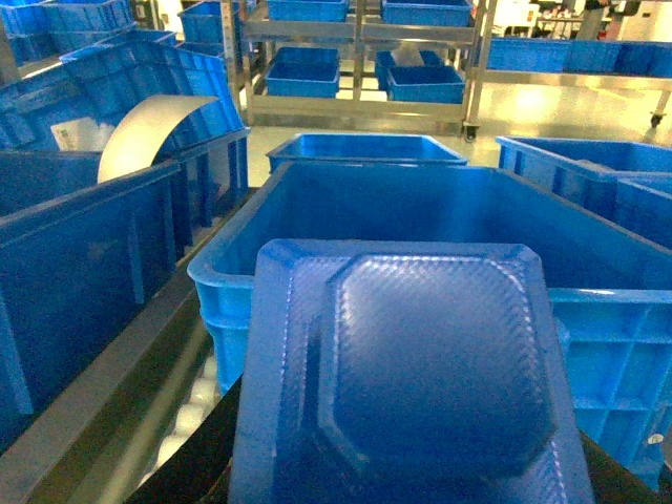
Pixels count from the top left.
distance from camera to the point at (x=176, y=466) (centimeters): 6.5
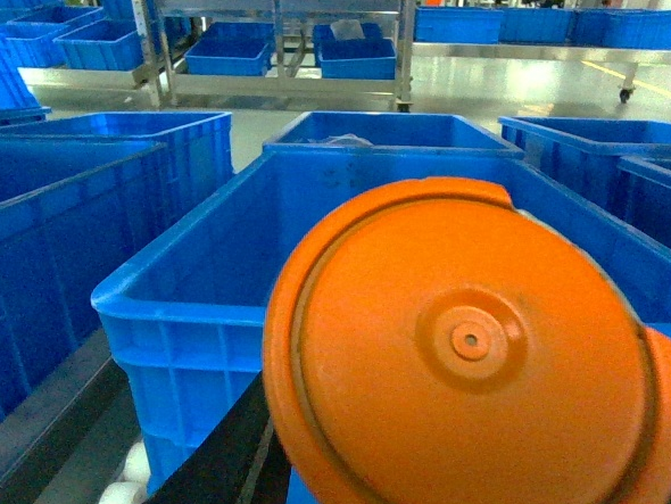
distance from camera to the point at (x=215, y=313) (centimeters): 20.0
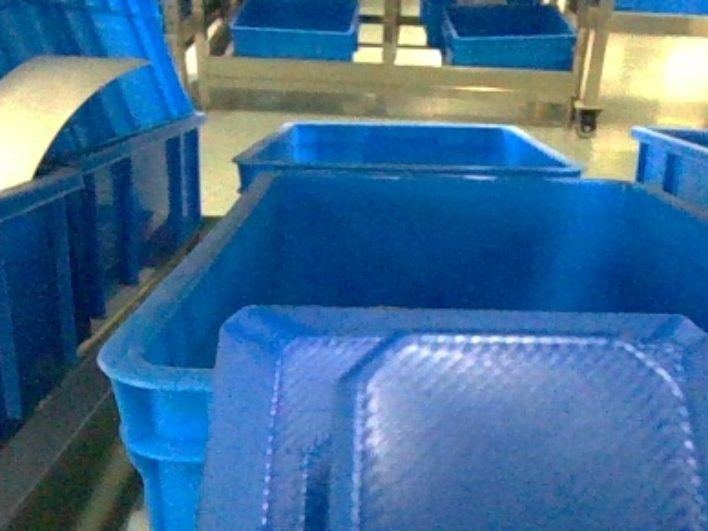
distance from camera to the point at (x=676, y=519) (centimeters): 5.9
